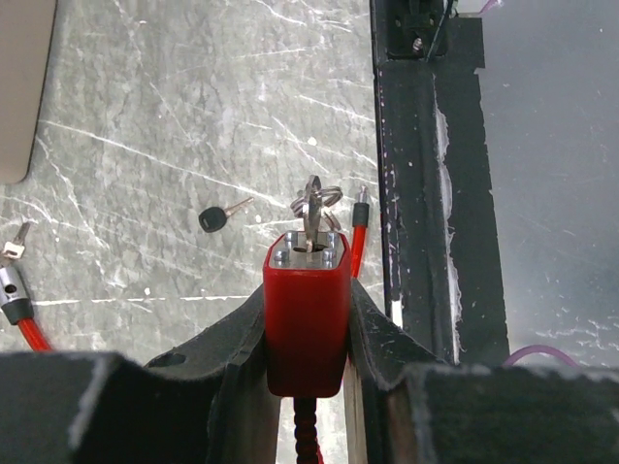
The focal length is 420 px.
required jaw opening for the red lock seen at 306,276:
1.8 centimetres
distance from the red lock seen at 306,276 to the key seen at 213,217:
39.6 centimetres
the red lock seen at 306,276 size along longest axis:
3.2 centimetres
